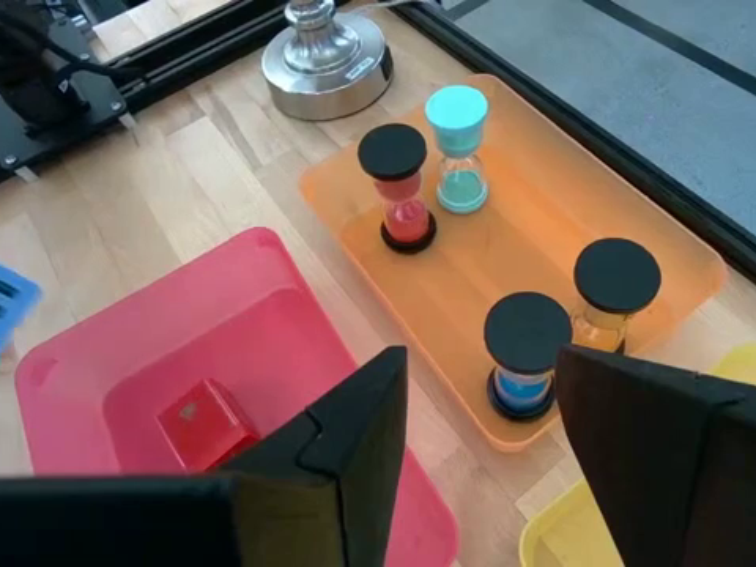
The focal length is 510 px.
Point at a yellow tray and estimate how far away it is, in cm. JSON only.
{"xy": [566, 541], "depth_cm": 30.8}
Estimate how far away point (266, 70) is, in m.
0.502
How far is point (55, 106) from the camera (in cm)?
49.3
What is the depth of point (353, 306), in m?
0.402
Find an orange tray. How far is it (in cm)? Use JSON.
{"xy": [503, 251], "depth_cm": 41.5}
